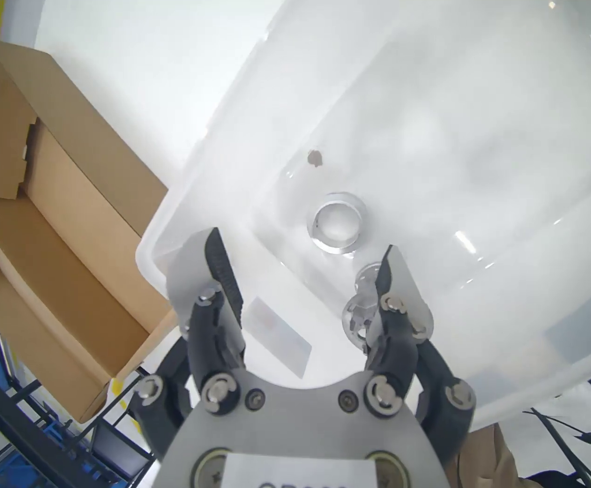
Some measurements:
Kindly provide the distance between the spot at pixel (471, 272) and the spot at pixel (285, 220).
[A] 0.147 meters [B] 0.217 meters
A
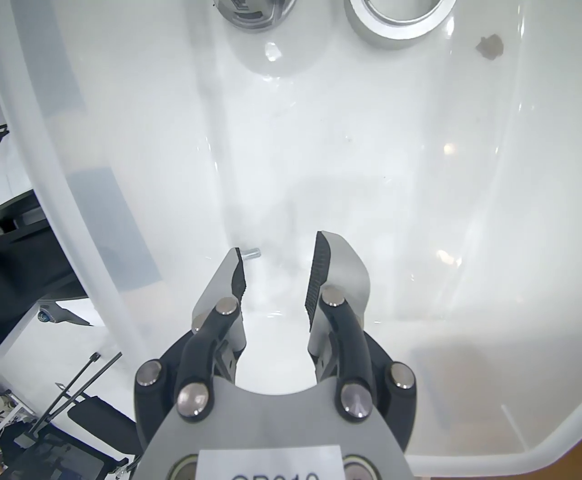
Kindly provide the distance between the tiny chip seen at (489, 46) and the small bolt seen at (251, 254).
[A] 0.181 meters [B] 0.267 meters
A
